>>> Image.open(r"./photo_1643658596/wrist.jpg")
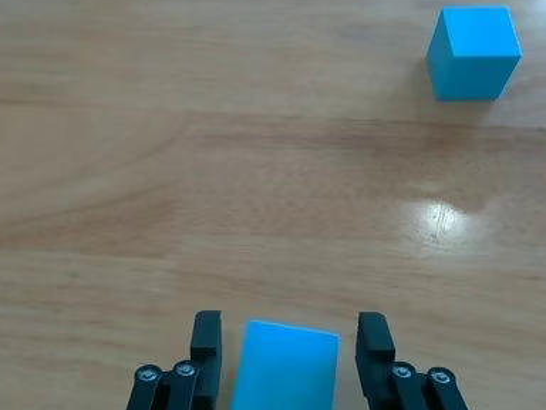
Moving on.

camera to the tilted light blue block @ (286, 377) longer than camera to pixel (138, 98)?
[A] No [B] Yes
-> A
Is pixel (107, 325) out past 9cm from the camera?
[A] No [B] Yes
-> B
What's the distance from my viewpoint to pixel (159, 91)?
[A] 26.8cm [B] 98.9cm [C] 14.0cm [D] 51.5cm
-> A
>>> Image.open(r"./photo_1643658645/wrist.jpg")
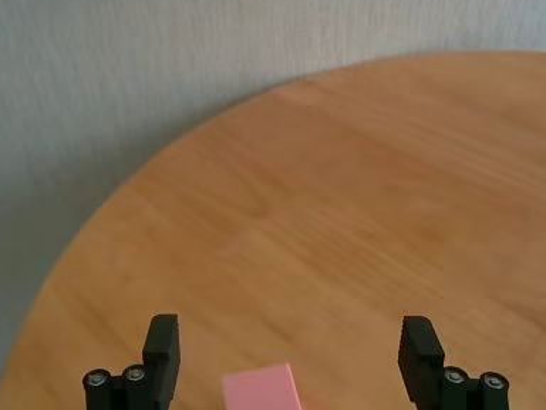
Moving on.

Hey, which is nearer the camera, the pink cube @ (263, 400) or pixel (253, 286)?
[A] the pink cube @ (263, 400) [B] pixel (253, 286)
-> A
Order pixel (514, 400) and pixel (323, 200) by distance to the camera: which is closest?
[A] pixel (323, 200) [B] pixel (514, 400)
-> B
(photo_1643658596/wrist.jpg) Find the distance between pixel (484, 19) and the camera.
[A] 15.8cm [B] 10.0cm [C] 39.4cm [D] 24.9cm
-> D
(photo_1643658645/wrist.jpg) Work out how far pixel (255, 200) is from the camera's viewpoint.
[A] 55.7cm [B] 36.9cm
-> B
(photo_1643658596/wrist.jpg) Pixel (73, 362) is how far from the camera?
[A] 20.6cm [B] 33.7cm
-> A
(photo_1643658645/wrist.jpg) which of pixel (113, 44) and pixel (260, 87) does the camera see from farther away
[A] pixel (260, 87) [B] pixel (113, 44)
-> A
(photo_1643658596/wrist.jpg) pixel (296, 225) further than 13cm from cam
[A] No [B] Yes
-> B
